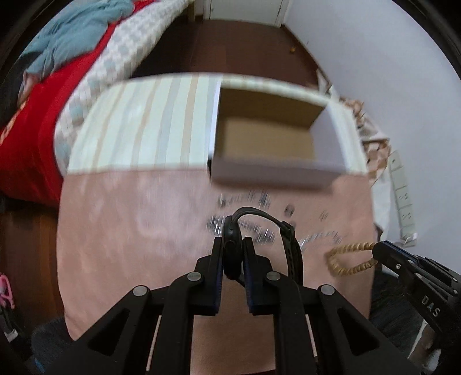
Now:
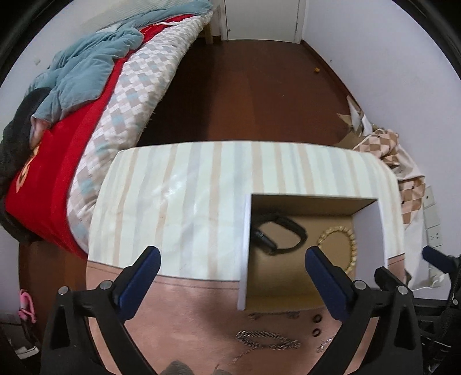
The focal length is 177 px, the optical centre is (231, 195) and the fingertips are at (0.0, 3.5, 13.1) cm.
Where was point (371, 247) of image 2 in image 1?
[328, 150]
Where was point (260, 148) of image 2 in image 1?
[230, 78]
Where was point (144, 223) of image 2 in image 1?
[127, 130]
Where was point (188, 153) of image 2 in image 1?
[169, 83]
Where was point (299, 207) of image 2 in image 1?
[262, 114]
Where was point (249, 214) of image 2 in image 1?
[217, 102]
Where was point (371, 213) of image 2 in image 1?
[323, 119]
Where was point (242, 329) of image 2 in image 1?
[212, 215]
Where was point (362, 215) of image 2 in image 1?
[317, 124]
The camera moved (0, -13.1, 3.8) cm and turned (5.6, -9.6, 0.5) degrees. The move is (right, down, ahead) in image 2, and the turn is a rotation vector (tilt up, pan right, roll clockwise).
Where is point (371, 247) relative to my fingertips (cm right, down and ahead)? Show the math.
In image 1: (328, 150)
Lens distortion: too large to triangulate
Estimated depth ~ 17.5 cm
Right of the camera ~ 18.8 cm
Down from the camera ~ 7.1 cm
Offset = (right, down, depth) - fingertips = (18.8, 7.1, 17.5) - (0.0, 3.5, 13.1) = (18.8, 3.6, 4.4) cm
Is that point where the fingertips would close? no
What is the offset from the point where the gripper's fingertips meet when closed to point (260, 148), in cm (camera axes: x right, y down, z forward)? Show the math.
In image 1: (230, 78)
Lens distortion: too large to triangulate
Estimated depth ~ 28.7 cm
Right of the camera ~ 4.9 cm
Down from the camera ~ -7.7 cm
Offset = (right, down, depth) - fingertips = (4.9, -7.7, 28.7) - (0.0, 3.5, 13.1) = (4.9, -11.2, 15.6) cm
Is that point where the fingertips would close? no
